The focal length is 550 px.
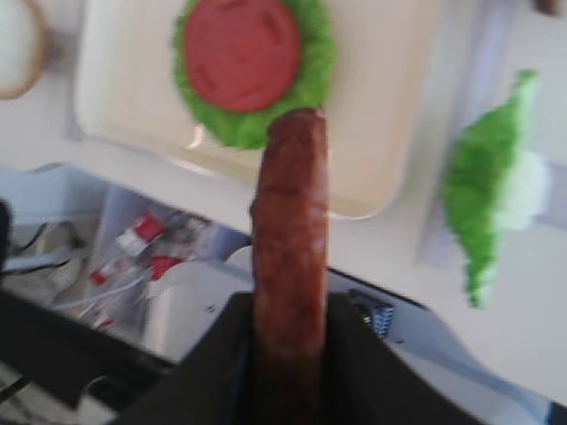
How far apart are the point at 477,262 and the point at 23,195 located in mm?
1269

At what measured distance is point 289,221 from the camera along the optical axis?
92 millimetres

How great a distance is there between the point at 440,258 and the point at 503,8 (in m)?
0.146

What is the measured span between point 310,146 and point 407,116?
0.250 meters

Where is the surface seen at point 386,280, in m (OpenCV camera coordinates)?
(0.066, 0.043, 0.346)

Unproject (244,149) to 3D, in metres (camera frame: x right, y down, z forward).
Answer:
(-0.026, -0.042, 0.362)

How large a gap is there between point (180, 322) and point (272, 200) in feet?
2.125

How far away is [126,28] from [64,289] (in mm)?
1330

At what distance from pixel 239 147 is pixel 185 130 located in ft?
0.214

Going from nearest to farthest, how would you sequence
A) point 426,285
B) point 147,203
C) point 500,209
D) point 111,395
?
point 500,209, point 426,285, point 111,395, point 147,203

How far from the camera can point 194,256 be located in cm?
124.7

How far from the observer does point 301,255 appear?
9.2 centimetres

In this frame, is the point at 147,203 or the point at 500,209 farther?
the point at 147,203

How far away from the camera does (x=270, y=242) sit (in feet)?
0.307

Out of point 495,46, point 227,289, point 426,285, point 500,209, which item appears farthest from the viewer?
point 227,289

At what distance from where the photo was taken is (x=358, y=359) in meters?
0.088

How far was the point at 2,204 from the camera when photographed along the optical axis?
51.5cm

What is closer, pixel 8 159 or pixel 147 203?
pixel 8 159

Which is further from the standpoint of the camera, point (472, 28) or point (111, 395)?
point (111, 395)

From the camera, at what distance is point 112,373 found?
1.642 feet

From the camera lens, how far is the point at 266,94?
34.0cm

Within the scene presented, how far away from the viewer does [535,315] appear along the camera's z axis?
310 millimetres

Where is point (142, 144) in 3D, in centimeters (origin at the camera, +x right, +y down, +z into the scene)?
(-10.2, -5.0, 39.9)
